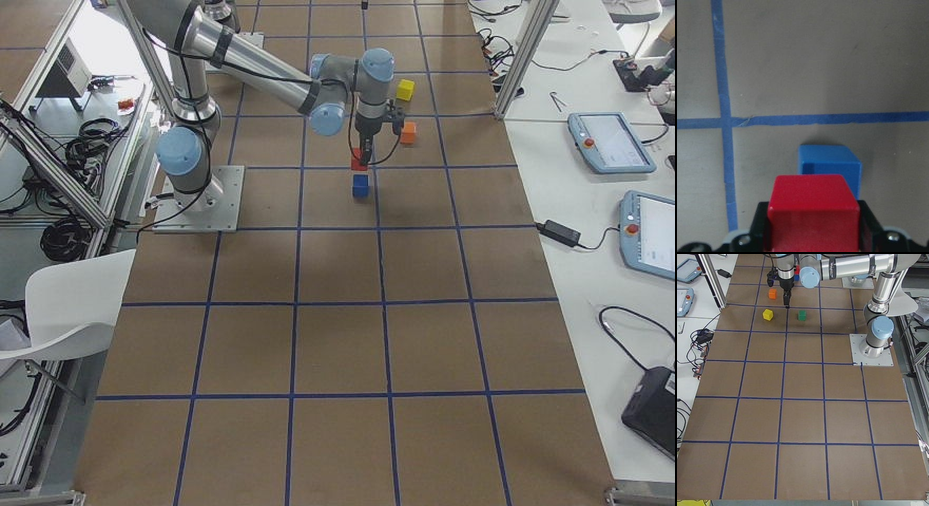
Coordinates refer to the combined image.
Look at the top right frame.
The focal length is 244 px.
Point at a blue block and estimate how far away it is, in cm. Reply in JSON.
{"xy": [830, 162], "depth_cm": 19.5}
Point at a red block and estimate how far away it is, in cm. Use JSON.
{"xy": [813, 210], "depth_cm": 13.7}
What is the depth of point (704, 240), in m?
0.258
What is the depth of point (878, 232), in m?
0.115
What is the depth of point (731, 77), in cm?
22.7
